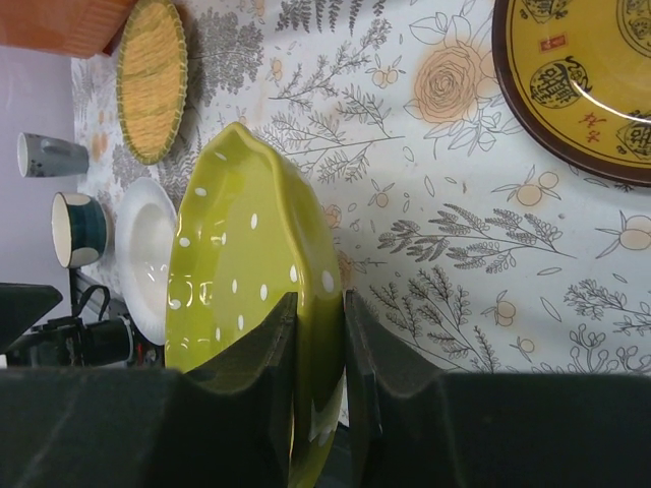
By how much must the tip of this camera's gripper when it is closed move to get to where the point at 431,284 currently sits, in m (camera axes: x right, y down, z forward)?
(0.064, 0.002, 0.088)

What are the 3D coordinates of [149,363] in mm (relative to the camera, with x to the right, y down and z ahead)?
(-240, 156, 540)

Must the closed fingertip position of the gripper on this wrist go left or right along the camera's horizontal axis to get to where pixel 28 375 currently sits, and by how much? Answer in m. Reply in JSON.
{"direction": "left", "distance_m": 0.024}

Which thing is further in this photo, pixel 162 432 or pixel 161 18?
pixel 161 18

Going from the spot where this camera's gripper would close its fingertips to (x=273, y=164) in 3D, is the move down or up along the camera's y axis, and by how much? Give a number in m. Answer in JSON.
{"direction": "up", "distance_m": 0.050}

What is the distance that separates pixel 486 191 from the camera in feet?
0.690

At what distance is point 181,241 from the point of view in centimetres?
26.1

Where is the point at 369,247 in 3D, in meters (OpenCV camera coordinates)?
(0.029, -0.001, 0.268)

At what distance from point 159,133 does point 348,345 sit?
42.1cm

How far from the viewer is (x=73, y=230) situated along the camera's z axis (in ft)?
1.815

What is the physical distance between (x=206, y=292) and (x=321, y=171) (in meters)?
0.118

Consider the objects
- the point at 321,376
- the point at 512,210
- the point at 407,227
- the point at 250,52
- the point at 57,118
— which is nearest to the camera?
the point at 321,376

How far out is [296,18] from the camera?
29.9 cm

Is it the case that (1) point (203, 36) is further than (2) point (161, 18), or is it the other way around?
(2) point (161, 18)

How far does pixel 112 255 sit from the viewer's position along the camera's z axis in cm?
61.8

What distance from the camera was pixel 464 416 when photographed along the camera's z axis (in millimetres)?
31

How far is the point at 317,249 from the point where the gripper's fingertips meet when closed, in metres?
0.026

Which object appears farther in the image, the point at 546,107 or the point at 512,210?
the point at 512,210

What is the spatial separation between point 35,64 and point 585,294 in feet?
2.873

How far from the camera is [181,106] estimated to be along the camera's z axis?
38.9cm

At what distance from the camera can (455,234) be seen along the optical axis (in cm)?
22.5

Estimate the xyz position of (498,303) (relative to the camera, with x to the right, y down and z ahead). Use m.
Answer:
(0.092, 0.029, 0.211)

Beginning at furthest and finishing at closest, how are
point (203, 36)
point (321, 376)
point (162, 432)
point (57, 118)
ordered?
point (57, 118) → point (203, 36) → point (321, 376) → point (162, 432)

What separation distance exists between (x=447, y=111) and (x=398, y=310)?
12.3 centimetres

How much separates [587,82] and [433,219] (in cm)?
9.7

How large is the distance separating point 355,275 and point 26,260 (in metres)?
0.725

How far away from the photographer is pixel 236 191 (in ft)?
0.746
